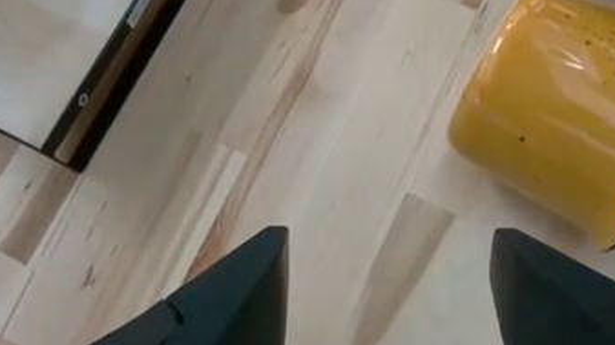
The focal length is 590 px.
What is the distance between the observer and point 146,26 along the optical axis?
0.361 m

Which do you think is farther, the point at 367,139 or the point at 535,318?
the point at 367,139

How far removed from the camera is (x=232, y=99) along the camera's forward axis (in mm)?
367

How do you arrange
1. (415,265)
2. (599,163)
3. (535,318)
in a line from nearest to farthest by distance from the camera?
1. (535,318)
2. (599,163)
3. (415,265)

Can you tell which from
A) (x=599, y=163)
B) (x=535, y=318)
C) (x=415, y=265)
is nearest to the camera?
(x=535, y=318)

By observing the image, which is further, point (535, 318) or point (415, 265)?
point (415, 265)

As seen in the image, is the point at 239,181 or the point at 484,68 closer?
the point at 484,68

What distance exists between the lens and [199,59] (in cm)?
37.4

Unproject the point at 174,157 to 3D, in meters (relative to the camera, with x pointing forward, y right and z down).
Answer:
(0.362, -0.079, -0.009)

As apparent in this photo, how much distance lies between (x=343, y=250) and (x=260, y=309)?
0.847 feet

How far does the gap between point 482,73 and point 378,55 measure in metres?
0.108

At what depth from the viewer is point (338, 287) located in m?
0.336

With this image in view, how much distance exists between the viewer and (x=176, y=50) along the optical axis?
0.377 m

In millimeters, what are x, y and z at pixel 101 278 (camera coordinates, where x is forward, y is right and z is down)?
(351, -118, 61)

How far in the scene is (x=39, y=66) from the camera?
333mm

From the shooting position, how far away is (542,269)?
0.084 m

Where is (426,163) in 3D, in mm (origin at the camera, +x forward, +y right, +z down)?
(347, 71, -5)

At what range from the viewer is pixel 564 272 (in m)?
0.083

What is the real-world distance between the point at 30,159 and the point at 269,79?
0.502 ft

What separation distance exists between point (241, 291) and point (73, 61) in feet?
0.946

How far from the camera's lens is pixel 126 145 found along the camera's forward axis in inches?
14.41

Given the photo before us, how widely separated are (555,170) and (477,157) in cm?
4.1

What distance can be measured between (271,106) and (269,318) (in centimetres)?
28.0
